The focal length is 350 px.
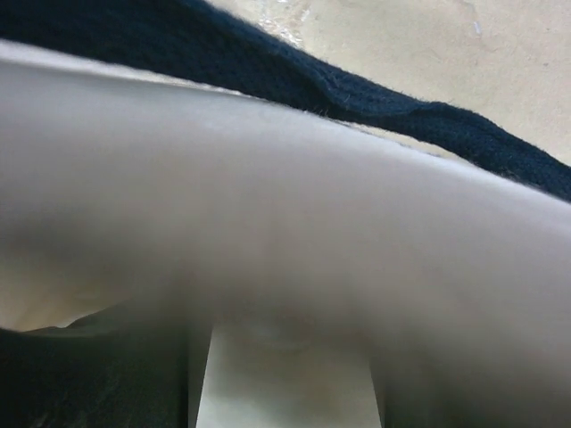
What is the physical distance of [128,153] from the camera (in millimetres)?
176

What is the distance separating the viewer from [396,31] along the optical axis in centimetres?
24.7

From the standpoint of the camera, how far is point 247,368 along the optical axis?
141mm

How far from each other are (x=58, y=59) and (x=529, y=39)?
0.30m

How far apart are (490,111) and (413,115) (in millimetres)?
67

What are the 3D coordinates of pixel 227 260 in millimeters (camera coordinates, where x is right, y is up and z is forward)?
(-28, -19, 155)

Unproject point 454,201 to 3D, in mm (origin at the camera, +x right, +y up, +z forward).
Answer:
(101, 10, 216)

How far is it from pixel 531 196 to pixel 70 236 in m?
0.27

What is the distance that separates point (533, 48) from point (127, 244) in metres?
0.29

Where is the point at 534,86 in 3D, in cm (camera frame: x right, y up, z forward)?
(17.1, 9.3, 24.3)

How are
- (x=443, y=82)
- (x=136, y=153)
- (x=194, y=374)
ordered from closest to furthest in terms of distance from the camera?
(x=194, y=374) → (x=136, y=153) → (x=443, y=82)

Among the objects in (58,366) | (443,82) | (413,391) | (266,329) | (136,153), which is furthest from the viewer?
(443,82)

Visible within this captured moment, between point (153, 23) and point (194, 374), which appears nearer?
point (194, 374)

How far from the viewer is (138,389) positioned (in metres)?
0.07

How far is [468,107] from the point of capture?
24.9 centimetres

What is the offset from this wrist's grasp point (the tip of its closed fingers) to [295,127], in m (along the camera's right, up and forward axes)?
(0.004, 0.071, 0.063)

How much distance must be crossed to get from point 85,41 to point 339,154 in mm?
162

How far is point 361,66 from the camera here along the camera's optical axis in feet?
0.83

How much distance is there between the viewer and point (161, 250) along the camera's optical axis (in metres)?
0.15

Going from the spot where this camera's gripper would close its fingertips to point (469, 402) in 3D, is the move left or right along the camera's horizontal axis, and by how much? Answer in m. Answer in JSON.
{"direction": "right", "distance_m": 0.033}

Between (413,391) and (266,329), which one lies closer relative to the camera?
(413,391)

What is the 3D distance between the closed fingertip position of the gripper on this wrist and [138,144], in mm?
99

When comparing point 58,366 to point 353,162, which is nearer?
point 58,366

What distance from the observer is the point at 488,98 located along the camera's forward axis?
0.809 feet

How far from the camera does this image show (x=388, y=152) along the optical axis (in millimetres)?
220

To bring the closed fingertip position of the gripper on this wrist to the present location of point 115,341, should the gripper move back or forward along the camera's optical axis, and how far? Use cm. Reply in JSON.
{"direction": "back", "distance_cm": 9.0}
